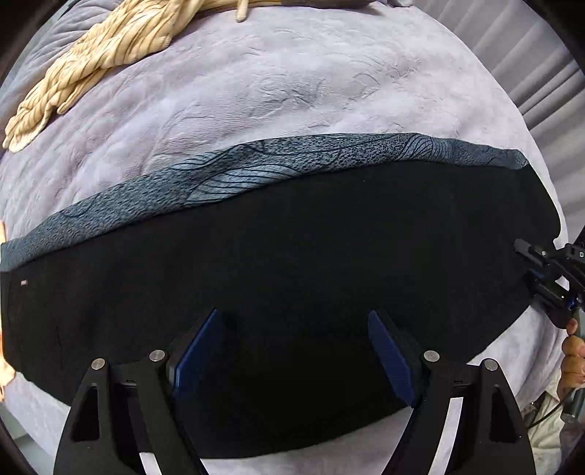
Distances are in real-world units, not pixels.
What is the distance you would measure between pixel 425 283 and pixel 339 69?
0.655ft

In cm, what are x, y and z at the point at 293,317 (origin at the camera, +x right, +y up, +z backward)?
(0.0, -3.7, -11.6)

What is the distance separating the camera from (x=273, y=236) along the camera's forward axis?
12.7cm

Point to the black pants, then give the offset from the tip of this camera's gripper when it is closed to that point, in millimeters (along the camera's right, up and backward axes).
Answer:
[292,255], offset (0, 30, 5)

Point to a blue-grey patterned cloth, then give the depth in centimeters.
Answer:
(234, 171), 13.3 centimeters

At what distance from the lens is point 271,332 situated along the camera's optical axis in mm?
113

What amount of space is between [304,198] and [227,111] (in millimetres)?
98

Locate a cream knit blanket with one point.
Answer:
[91,62]

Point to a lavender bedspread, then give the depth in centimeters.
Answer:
(292, 91), 15.6 centimeters

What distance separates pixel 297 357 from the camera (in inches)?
4.33

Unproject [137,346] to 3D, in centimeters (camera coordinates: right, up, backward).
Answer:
(-9.4, -6.0, -10.3)

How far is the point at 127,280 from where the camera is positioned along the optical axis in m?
0.114

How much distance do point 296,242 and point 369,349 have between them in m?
0.075

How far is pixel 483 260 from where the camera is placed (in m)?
0.135

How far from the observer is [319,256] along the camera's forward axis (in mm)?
126

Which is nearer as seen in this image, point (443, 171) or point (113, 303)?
point (113, 303)

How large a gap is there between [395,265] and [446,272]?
0.045 m

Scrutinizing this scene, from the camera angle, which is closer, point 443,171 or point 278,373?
point 278,373

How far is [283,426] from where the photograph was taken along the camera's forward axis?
9.8 cm

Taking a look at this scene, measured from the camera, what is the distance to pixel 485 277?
0.131 metres
